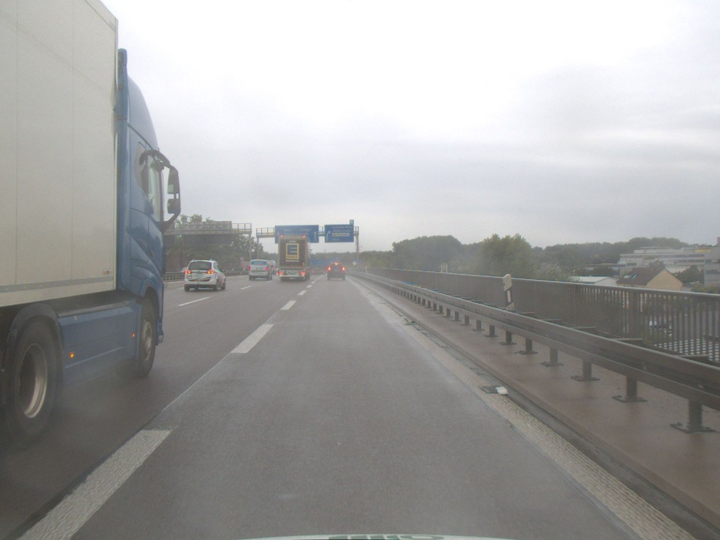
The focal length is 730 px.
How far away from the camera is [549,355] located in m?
11.0

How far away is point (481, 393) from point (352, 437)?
2.74 m

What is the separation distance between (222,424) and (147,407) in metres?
1.15

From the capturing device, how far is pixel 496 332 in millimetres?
14328

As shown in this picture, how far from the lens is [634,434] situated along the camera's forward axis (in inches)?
245

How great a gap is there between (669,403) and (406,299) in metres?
20.9

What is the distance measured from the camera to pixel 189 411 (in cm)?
759

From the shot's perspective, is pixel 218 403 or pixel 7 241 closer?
pixel 7 241

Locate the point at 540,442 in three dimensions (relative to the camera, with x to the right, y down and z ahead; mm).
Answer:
(1573, 1432, 6360)

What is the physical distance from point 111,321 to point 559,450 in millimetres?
4873

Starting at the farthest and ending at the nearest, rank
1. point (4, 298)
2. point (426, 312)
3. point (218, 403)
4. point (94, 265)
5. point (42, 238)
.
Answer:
1. point (426, 312)
2. point (218, 403)
3. point (94, 265)
4. point (42, 238)
5. point (4, 298)

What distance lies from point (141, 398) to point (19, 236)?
341 centimetres

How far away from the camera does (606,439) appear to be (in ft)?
20.2

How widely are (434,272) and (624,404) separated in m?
21.9

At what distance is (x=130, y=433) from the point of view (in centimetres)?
671

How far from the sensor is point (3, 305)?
17.1 ft

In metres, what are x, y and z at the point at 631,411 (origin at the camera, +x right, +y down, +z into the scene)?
(2.63, 1.31, 7.10)

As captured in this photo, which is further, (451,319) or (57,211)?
(451,319)

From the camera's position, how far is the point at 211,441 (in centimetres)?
635

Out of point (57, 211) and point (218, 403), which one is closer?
point (57, 211)

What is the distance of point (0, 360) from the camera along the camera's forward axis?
17.3ft

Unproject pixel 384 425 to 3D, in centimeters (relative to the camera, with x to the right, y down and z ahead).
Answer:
(24, 144, 710)

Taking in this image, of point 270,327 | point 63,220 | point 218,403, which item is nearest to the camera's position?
point 63,220
